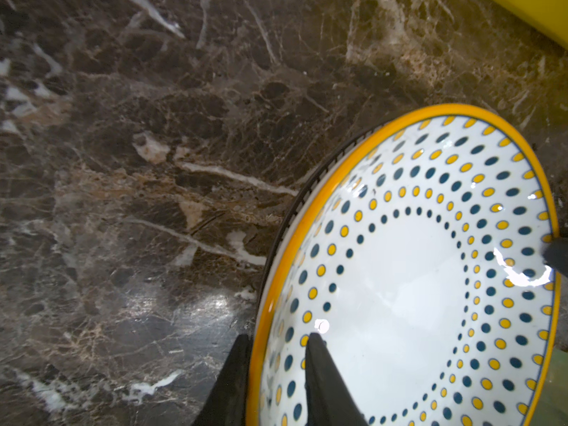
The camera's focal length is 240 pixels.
For this image, is the surface at <290, 327> less than 20 cm away from the camera? Format: JSON Answer: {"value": true}
camera to the surface at <387, 266> distance pls
[cm] No need to be exact. Format: JSON Answer: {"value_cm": 15}
Roughly how far is the surface at <540, 340> from the surface at <387, 266> in the actual scene in cm? No need to be exact. Format: JSON Answer: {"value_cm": 11}
Give the 3D distance separating the surface at <228, 244> and the surface at <84, 412>. [cm] No need to be exact. Format: JSON Answer: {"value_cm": 11}
